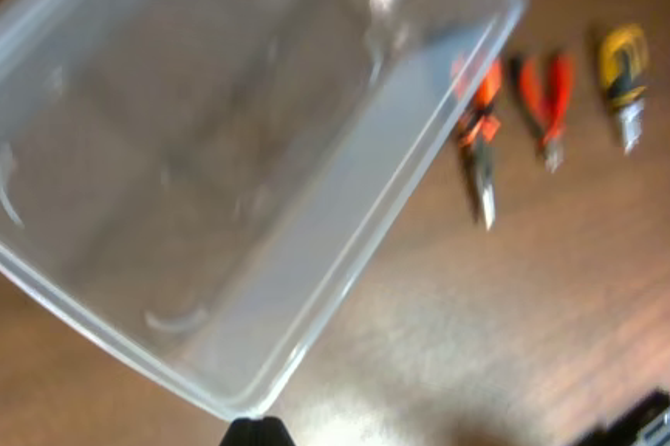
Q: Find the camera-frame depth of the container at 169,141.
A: It's 32 cm away.
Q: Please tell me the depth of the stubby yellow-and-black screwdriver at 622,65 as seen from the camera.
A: Roughly 49 cm.
